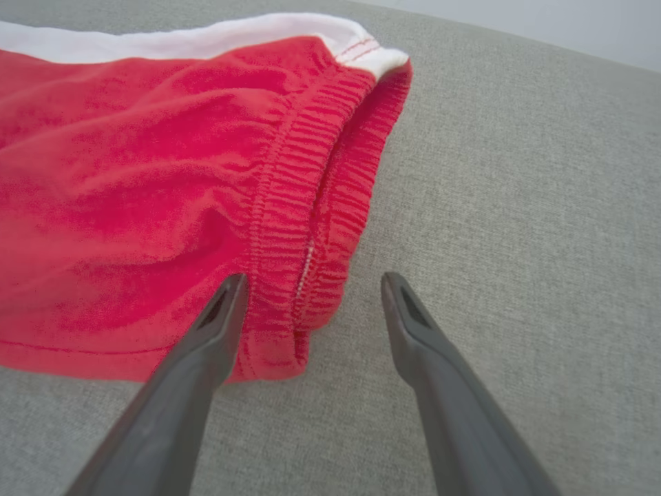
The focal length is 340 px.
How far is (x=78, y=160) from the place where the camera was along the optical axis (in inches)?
4.63

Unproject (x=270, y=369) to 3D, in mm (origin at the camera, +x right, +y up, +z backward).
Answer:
(-19, -39, -107)

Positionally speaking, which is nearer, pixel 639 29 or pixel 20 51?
pixel 20 51

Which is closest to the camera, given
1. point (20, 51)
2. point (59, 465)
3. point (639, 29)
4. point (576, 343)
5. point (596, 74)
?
point (59, 465)

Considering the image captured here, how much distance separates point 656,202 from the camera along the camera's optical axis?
16.4 cm

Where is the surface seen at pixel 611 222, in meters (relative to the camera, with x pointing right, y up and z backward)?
(0.129, 0.012, -0.154)

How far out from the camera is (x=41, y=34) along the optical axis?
0.570 feet

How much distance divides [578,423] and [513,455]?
82 mm

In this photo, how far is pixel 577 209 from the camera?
15.6cm

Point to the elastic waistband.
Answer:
(298, 227)

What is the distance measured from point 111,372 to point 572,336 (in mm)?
164

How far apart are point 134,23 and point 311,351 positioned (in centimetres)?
23.4

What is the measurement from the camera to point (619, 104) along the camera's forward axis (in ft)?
0.675

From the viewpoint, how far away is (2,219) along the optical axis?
117mm

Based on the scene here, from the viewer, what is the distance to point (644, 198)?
6.46 inches

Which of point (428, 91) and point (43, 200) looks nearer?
point (43, 200)

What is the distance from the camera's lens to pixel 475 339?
124 mm

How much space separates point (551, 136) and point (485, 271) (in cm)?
9.9
